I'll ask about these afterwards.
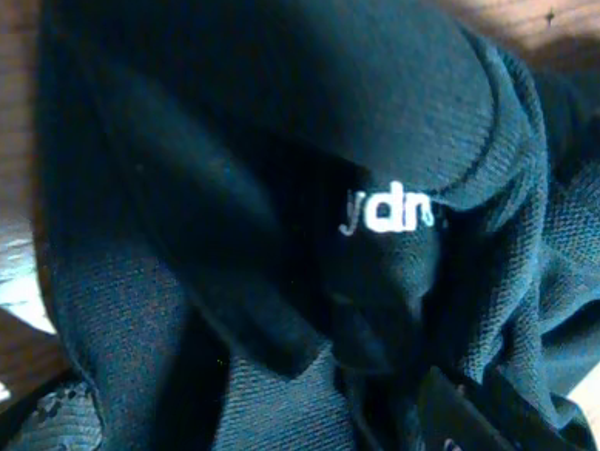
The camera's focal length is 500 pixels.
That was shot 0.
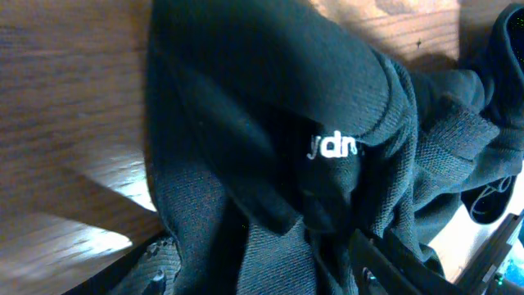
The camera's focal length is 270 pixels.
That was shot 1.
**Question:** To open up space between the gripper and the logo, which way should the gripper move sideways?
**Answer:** left

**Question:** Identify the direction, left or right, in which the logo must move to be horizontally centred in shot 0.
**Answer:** left

